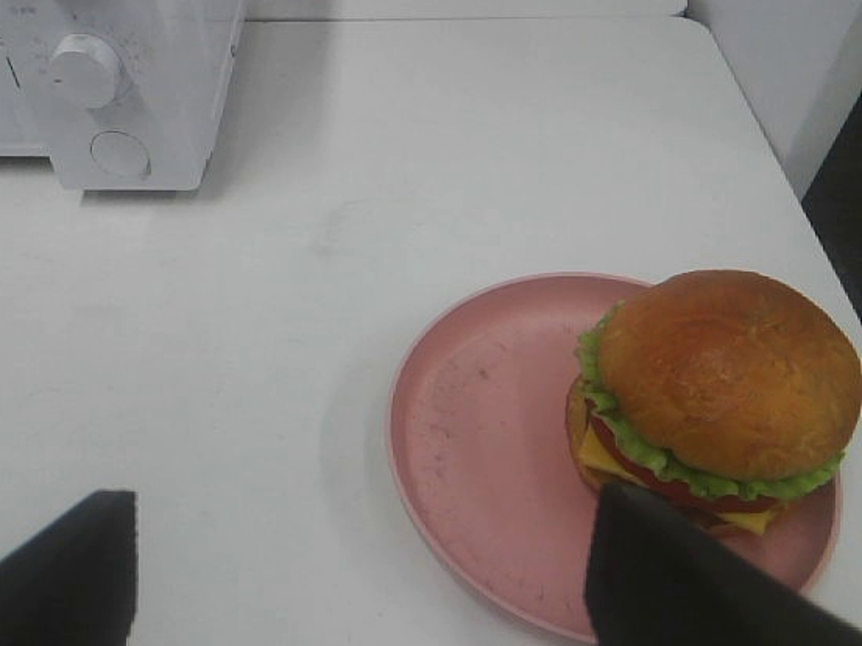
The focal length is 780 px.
**Give me the side offset to the pink dish at <488, 450>, measured from the fingertips. (Unit: centimeters) A rough figure will do. Return JSON. Use signs: + is left.**
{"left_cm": -7}

**Is the burger at <720, 400> to the gripper's left or to its right? Return JSON.**
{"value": "right"}

**Given the gripper's current pointing direction, how far ahead of the fingertips is the pink dish at <488, 450>? (Unit: centimeters) A rough figure will do. Return JSON.**
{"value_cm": 25}

**At what distance from the camera does the burger at <720, 400> appear? (Unit: centimeters) A rough figure will do. Return JSON.**
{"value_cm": 30}

